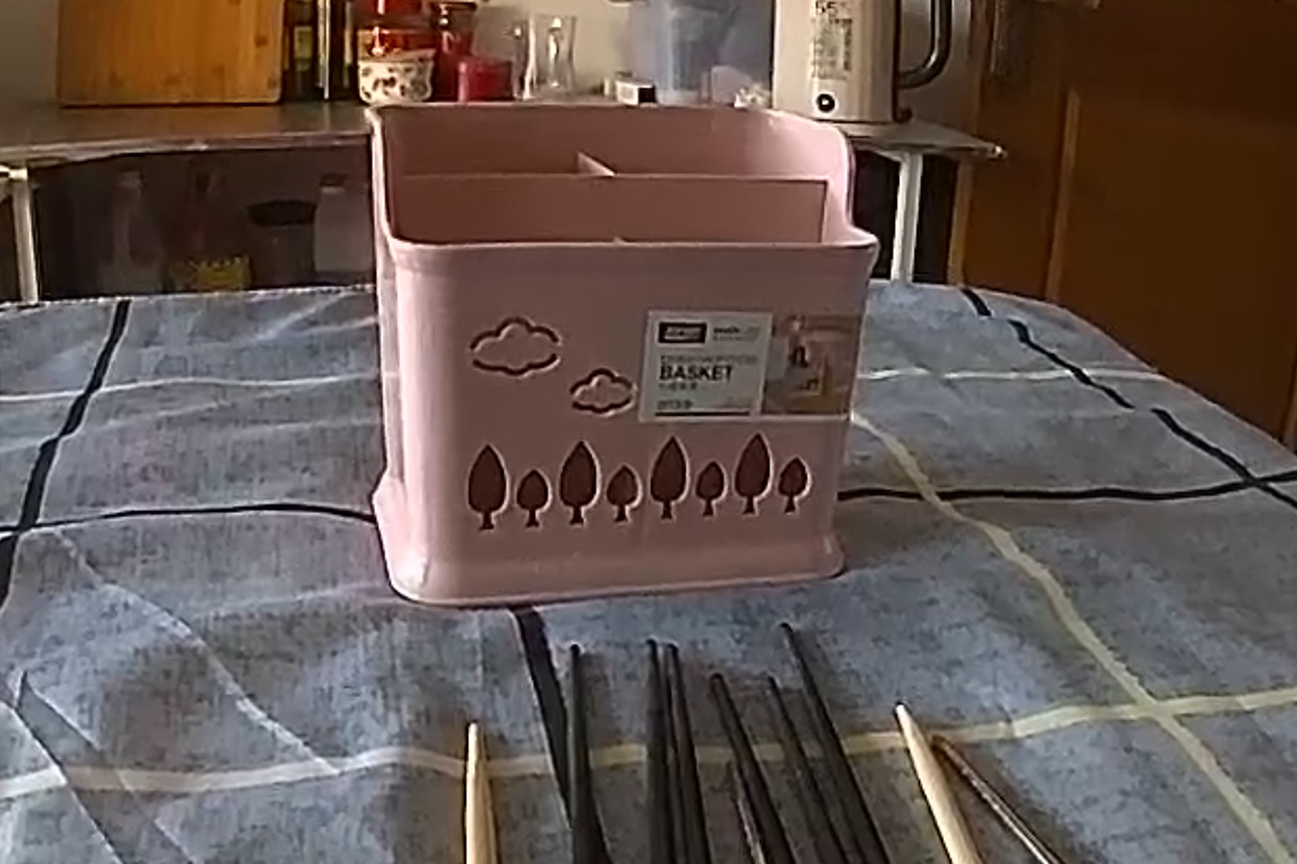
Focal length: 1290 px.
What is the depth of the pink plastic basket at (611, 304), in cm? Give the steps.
Physical size ≈ 14.6 cm
Edge pixels: (382, 354), (859, 351)
Size in the image = √((859 - 382)² + (354 - 351)²) = 477 px
Distance from the camera = focal length · physical size / size in the image = 1290 · 14.6 / 477 = 39.5 cm
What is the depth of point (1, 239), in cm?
129.6
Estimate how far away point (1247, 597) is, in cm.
39.4
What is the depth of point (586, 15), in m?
1.683
